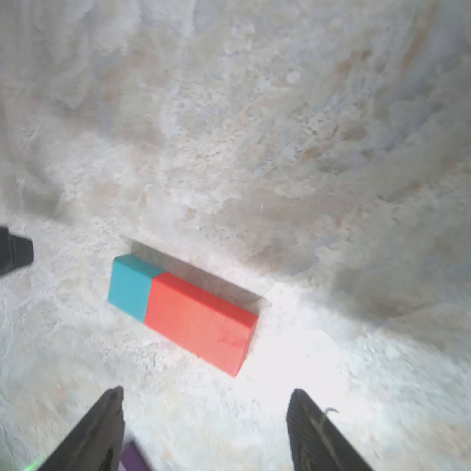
Estimate how far from the lens the teal block at pixel x=134, y=273 is.
a. 21.0 in
b. 6.2 in
c. 38.4 in
d. 11.5 in
b
How far from the camera would you say the long red block at pixel x=197, y=319 is?
a. 3.1 in
b. 5.6 in
b
